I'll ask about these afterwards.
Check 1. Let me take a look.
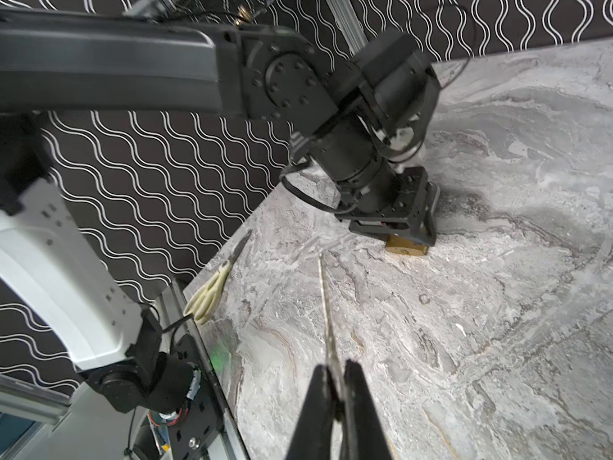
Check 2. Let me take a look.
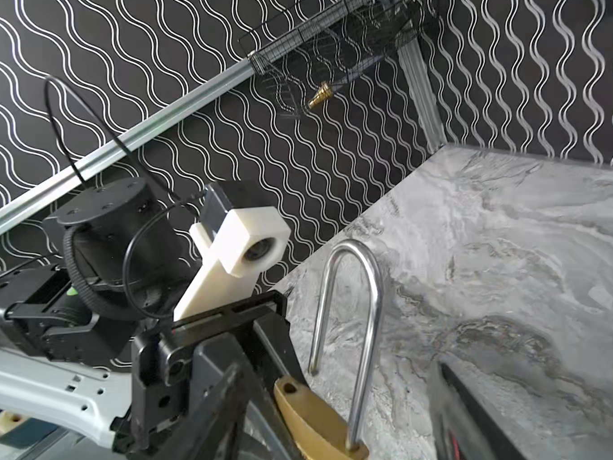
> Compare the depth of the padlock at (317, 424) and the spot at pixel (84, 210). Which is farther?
the spot at pixel (84, 210)
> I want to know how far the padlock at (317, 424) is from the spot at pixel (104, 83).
606 millimeters
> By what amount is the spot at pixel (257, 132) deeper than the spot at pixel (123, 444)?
269 millimeters
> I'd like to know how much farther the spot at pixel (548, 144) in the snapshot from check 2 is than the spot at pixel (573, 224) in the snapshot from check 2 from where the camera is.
136 millimeters
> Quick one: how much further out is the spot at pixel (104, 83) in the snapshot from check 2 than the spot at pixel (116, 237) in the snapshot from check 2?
325 millimeters
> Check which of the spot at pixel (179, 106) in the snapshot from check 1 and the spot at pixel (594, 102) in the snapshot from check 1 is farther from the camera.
the spot at pixel (594, 102) in the snapshot from check 1
